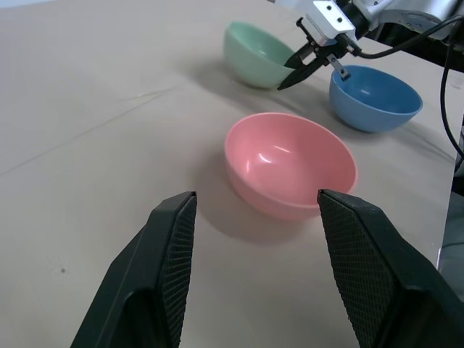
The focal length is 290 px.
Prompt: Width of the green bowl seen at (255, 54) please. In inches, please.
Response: 4.2 in

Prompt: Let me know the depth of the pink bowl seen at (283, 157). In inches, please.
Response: 13.4 in

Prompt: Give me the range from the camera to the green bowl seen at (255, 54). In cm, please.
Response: 38.3 cm

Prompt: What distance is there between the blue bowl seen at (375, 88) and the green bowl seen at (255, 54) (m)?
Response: 0.208 m

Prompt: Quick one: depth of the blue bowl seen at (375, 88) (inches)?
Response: 17.6 in

